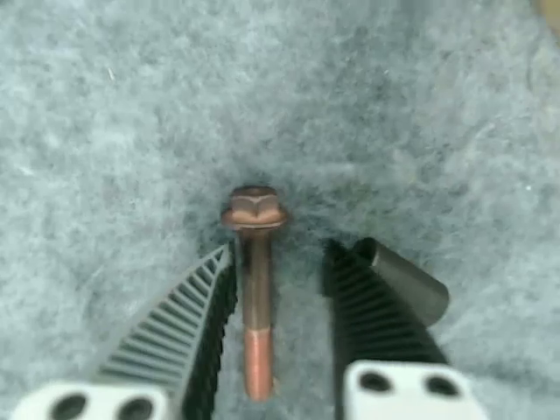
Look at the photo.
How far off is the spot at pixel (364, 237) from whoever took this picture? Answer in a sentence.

The spot at pixel (364, 237) is at a depth of 14.0 cm.

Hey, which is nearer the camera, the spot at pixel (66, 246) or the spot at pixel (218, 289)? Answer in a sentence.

Of the spot at pixel (66, 246) and the spot at pixel (218, 289), the camera is closer to the spot at pixel (218, 289).

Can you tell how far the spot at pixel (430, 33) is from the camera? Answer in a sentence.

From the lens, the spot at pixel (430, 33) is about 12.5 cm away.

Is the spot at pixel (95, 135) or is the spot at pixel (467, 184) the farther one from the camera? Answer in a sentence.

Given the spot at pixel (95, 135) and the spot at pixel (467, 184), the farther one from the lens is the spot at pixel (467, 184).

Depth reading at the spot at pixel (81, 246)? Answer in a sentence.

The distance between the lens and the spot at pixel (81, 246) is 12.8 cm.

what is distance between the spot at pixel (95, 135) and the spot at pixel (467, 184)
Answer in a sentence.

distance from the spot at pixel (95, 135) to the spot at pixel (467, 184) is roughly 12.4 cm

